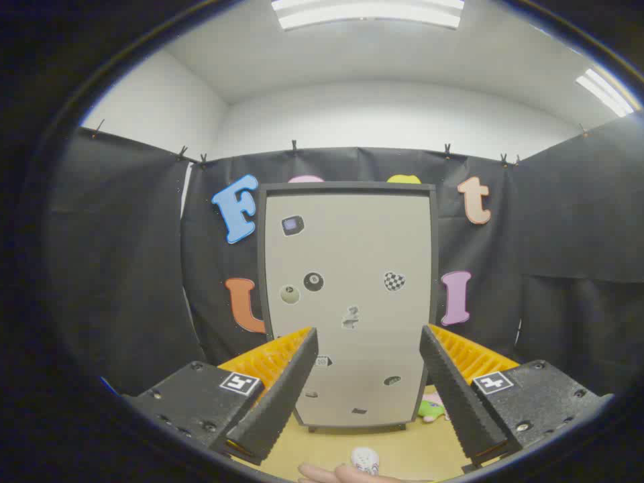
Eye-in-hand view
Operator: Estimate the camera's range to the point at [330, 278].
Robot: About 17.7 inches.
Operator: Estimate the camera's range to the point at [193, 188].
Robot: About 41.4 inches.
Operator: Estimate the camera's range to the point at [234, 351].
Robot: About 40.1 inches.
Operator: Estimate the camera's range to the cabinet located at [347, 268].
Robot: About 17.6 inches.
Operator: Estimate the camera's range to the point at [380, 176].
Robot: About 39.9 inches.
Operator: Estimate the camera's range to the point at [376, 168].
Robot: About 39.9 inches.
